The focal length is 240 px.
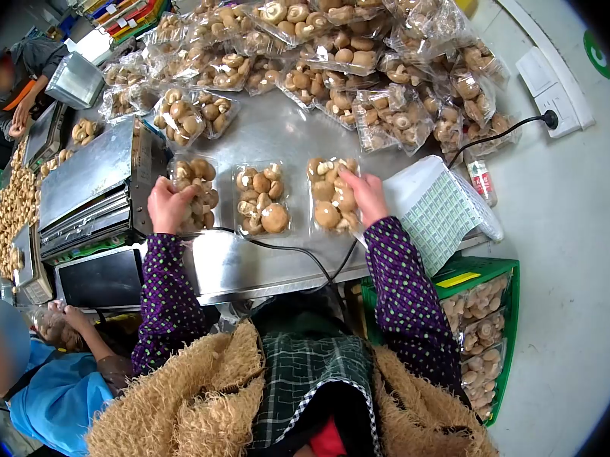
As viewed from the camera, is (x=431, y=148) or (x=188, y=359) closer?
(x=188, y=359)

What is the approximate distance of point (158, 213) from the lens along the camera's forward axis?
1.119ft

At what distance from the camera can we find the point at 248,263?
1.721ft

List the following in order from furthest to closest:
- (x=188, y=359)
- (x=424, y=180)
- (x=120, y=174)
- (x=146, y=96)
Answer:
(x=146, y=96), (x=424, y=180), (x=120, y=174), (x=188, y=359)

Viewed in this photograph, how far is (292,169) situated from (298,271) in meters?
0.240

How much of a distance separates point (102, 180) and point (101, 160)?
0.055 meters

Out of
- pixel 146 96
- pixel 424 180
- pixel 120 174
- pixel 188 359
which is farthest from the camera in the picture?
pixel 146 96

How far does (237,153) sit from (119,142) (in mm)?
301

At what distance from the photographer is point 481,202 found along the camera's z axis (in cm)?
46.4

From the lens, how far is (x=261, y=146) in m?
0.555

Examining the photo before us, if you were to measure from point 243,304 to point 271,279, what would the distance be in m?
0.838

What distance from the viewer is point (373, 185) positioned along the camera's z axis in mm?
399

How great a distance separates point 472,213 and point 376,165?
0.282m

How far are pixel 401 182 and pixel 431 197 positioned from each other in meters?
0.079

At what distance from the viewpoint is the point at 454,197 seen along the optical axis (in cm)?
48.1

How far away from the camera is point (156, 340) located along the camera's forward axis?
0.265 metres

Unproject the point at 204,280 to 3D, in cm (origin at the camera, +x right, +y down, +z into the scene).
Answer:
(-28.7, 15.0, 61.9)

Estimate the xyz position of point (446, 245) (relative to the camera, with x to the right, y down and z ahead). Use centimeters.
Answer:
(34.0, 3.8, 48.8)

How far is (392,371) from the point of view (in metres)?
0.223

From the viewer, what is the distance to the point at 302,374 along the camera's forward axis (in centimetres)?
21.9

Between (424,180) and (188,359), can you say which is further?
(424,180)

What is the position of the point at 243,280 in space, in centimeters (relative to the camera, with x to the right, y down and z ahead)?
(-14.4, 12.2, 52.9)

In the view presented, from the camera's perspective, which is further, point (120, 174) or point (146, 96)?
point (146, 96)
